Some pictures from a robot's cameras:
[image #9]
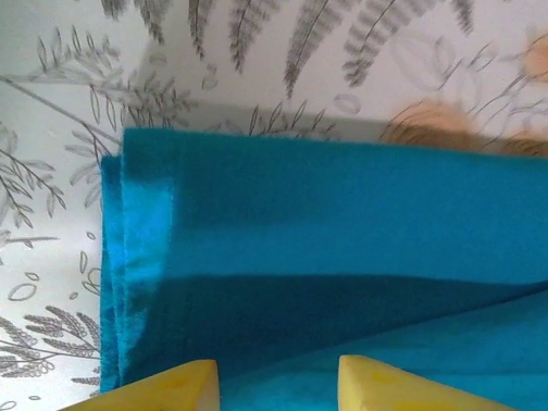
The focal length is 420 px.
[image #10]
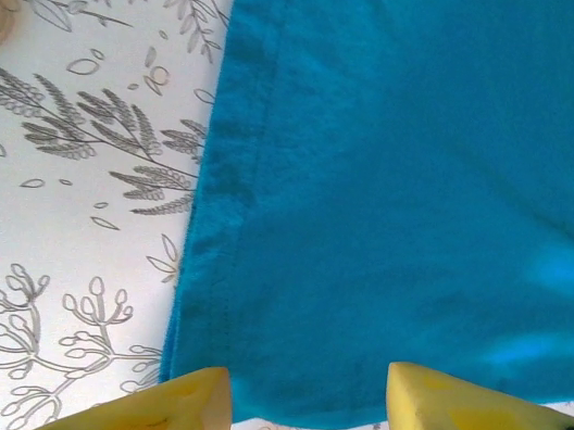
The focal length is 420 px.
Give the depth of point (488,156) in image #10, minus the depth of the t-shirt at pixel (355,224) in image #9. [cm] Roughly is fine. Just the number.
7
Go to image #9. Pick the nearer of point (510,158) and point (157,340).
point (157,340)
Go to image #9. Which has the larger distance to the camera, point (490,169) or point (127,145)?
point (490,169)
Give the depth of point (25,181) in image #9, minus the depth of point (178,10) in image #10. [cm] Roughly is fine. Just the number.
-2
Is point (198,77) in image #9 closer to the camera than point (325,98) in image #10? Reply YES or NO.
YES
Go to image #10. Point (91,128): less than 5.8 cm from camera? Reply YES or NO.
NO
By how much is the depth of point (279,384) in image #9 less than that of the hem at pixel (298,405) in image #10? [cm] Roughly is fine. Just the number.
4
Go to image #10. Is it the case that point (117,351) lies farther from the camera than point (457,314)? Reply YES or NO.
NO
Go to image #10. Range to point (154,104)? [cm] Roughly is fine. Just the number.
15
